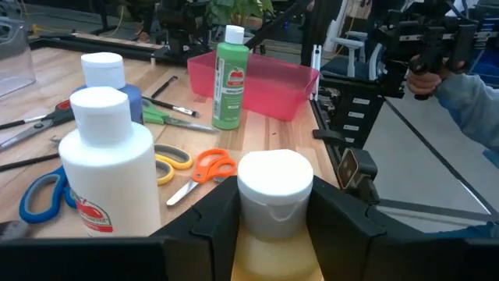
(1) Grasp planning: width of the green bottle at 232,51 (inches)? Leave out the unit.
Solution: 1.8
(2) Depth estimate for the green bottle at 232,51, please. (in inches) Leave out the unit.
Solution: 14.8
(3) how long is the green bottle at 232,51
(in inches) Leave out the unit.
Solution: 6.4
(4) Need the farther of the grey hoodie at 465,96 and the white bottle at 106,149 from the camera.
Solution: grey hoodie
